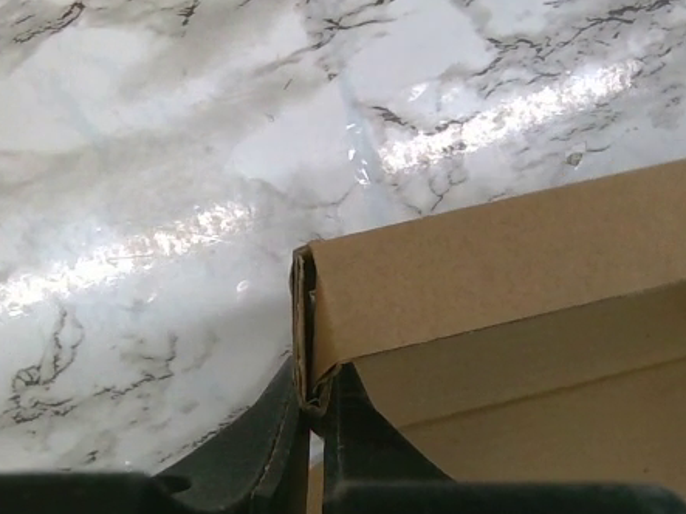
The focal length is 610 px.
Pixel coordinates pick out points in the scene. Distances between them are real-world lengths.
The estimated distance from the point at (150, 280) to the point at (627, 33) is 16.0 cm.
A string stretched from the point at (623, 233) to the point at (683, 472) would measure 11.3 cm.
In the real scene, the point at (61, 45) and the point at (613, 376) are separated by 18.6 cm, point to point.
From where the picture was taken, the point at (683, 472) is about 17.3 cm away.
Checking the point at (623, 233) against the point at (61, 45), the farther from the camera turns out to be the point at (61, 45).
Looking through the camera, the point at (627, 33) is about 18.5 cm away.
